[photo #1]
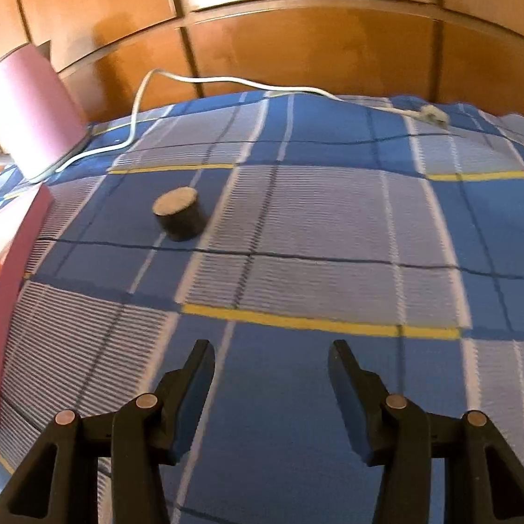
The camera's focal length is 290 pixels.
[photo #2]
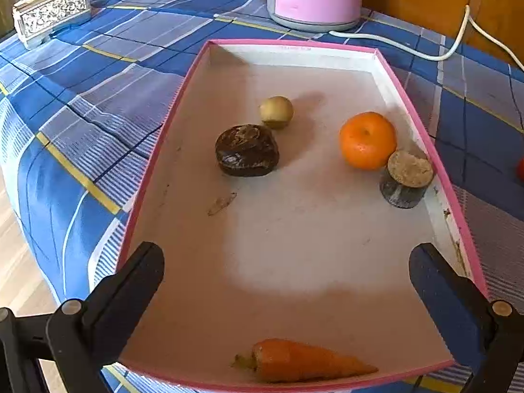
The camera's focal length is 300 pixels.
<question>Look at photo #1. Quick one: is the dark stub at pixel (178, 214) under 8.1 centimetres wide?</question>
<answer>yep</answer>
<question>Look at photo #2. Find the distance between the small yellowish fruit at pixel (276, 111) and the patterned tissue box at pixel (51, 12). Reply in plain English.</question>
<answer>Just about 55.7 centimetres.</answer>
